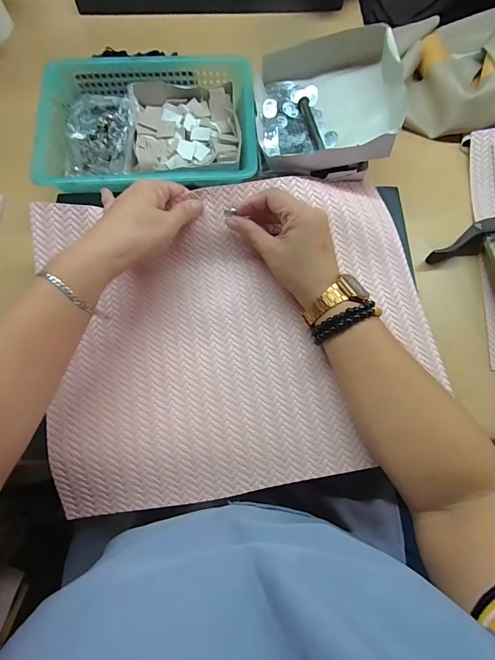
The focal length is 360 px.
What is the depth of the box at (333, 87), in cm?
40.8
